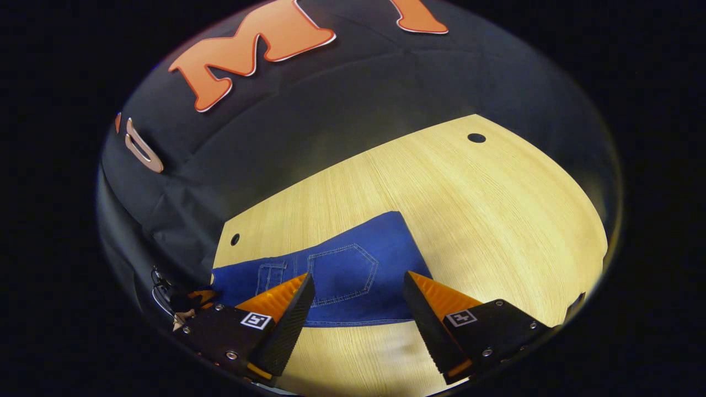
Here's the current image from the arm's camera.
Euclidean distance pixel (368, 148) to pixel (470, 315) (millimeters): 518
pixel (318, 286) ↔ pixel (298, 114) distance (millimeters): 421
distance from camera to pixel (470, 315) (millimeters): 60
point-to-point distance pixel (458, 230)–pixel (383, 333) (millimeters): 226
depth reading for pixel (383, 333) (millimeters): 197
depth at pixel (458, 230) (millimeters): 260
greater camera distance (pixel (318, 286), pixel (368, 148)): pixel (368, 148)
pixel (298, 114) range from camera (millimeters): 368
